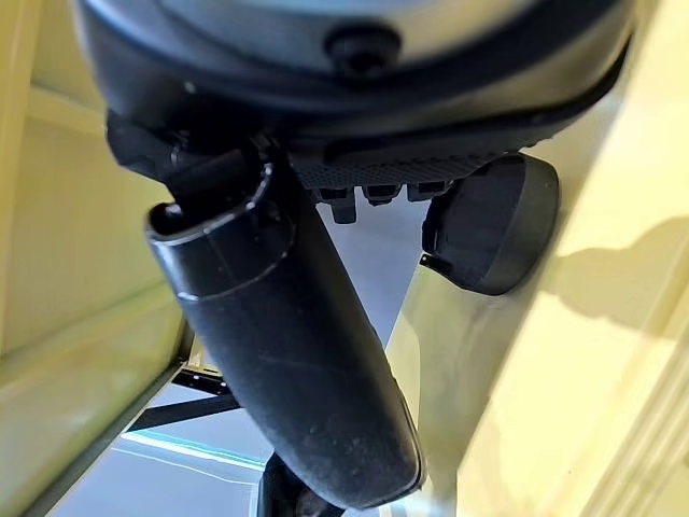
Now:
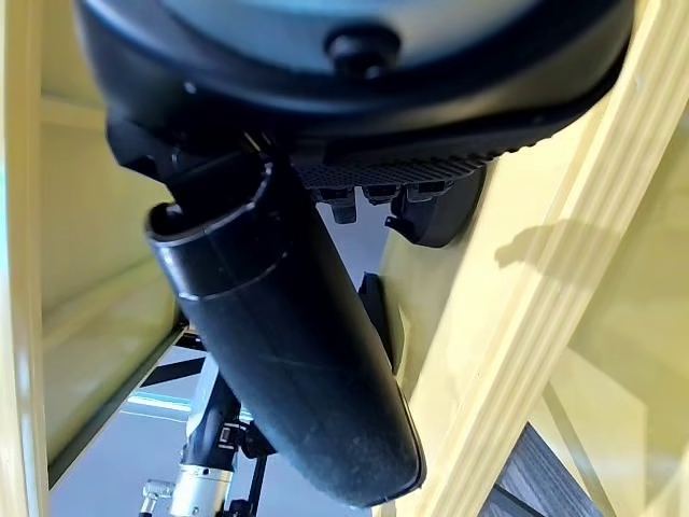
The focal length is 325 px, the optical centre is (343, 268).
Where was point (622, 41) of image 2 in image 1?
on the gripper
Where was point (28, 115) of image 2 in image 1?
[19, 104]
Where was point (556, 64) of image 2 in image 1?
on the gripper
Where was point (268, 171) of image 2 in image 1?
on the gripper
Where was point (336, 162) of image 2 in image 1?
on the gripper
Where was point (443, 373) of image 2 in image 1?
[502, 457]
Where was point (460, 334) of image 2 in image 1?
[529, 410]
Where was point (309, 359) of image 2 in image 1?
on the gripper
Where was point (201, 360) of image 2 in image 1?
[200, 401]
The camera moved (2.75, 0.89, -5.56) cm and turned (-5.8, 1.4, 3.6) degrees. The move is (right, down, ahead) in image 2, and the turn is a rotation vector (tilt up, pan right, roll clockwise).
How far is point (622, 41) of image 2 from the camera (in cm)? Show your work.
In image 1: it moves with the camera, so can't triangulate
Estimated depth ≈ 5.9 cm
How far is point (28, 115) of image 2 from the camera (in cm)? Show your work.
In image 1: (19, 104)
Lens distortion: small
Corrected for the turn = (19, 104) rotated by (5.8, -1.4, -3.6) degrees = (-28, 79)
Shift in x = -28 − 28 = -56 px
Pixels from centre = -28 − 343 = -371 px
Depth = (focal length × move right − pixels from centre × move ahead) ÷ shift = (325 × 2.75 − (-371) × (-5.56)) ÷ (-56) = (893.75 − 2062.76) ÷ (-56) = -1169.01 ÷ (-56) = 20.9 cm
